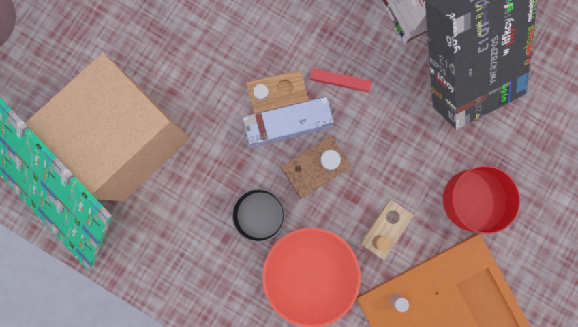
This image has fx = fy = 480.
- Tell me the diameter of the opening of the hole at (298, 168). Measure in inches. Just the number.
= 0.3
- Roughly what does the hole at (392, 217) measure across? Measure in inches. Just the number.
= 0.6
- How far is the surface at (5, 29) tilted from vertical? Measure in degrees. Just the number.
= 4
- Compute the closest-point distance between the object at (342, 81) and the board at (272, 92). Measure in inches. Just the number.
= 0.3
